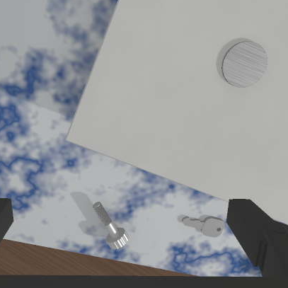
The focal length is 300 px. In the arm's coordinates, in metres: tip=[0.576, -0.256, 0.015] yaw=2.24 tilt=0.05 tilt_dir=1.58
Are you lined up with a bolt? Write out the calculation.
Bolt: pixel (115, 234)
Where the gripper would land: (115, 154)
Error right in the picture ~ 0.001 m
Error up in the picture ~ -0.091 m
Picture right, in the arm's axes = (cos(yaw), sin(yaw)) = (cos(2.24), sin(2.24)) = (-0.620, 0.784)
Picture up, in the arm's axes = (-sin(yaw), cos(yaw)) = (-0.784, -0.620)
Move = error right * picture right + error up * picture up = 0.001 * (-0.620, 0.784) + (-0.091) * (-0.784, -0.620) = (0.071, 0.057) m
New position = tip + move = (0.576, -0.256) + (0.071, 0.057) = (0.647, -0.199) m
Length of the move = sqrt(0.071**2 + 0.057**2) = 0.091 m
Lined up (within 0.02 m)? 0.091 >= 0.02, so no
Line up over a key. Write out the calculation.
Key: pixel (206, 225)
Where the gripper would land: (115, 154)
Error right in the picture ~ 0.083 m
Error up in the picture ~ -0.090 m
Picture right, in the arm's axes = (cos(yaw), sin(yaw)) = (cos(2.24), sin(2.24)) = (-0.620, 0.784)
Picture up, in the arm's axes = (-sin(yaw), cos(yaw)) = (-0.784, -0.620)
Move = error right * picture right + error up * picture up = 0.083 * (-0.620, 0.784) + (-0.090) * (-0.784, -0.620) = (0.019, 0.121) m
New position = tip + move = (0.576, -0.256) + (0.019, 0.121) = (0.595, -0.135) m
Length of the move = sqrt(0.019**2 + 0.121**2) = 0.122 m
Lined up already (within 0.02 m)? 0.122 >= 0.02, so no
